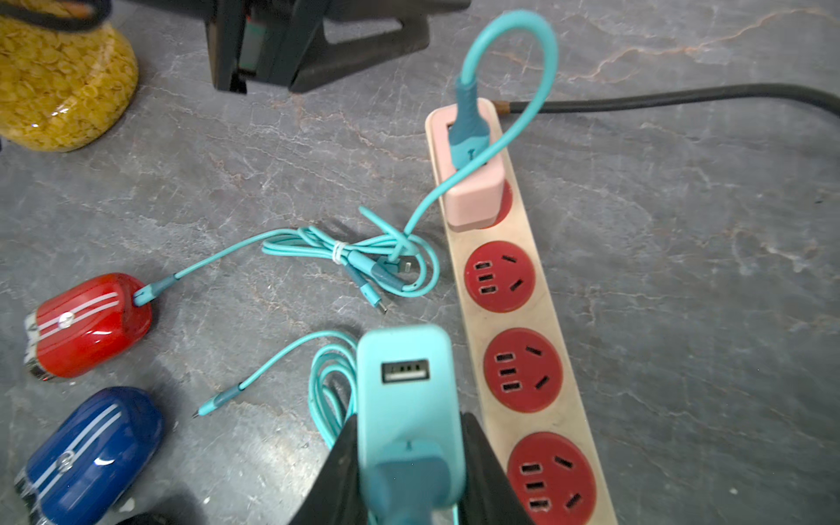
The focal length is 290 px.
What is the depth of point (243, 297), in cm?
21.4
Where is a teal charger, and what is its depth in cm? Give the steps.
Pixel: (418, 363)
Opposite edges: (358, 429), (460, 422)
Span in pixels = sqrt((460 - 358)**2 + (429 - 422)**2) = 102 px
Physical span ~ 2.6 cm
Distance from the camera = focal length * physical span / span in pixels = 290 * 2.6 / 102 = 7.4 cm
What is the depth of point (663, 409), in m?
0.15
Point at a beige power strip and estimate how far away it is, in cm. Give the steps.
Pixel: (561, 418)
Opposite edges: (472, 362), (562, 335)
Span in pixels = sqrt((562 - 472)**2 + (362 - 335)**2) = 94 px
Physical span ~ 4.6 cm
Distance from the camera = focal length * physical span / span in pixels = 290 * 4.6 / 94 = 14.2 cm
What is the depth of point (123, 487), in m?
0.18
